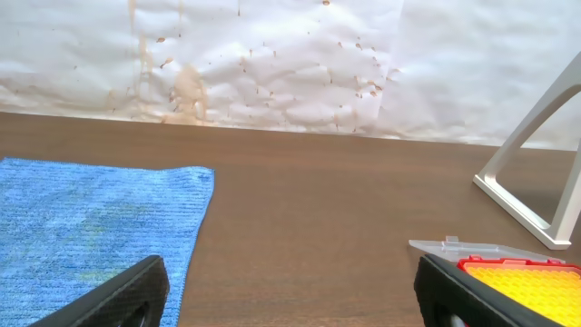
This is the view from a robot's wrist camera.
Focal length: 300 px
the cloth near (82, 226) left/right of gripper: Left.
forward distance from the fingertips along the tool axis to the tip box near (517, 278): 13.0 centimeters.
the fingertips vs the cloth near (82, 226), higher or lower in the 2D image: Lower.
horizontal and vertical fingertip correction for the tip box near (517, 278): 20.1 centimeters to the right / 13.3 centimeters down.
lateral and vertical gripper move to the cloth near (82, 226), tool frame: 23.8 centimeters to the left / 13.4 centimeters down.
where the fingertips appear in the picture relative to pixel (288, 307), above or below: Above.
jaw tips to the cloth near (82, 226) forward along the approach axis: 17.6 centimeters.
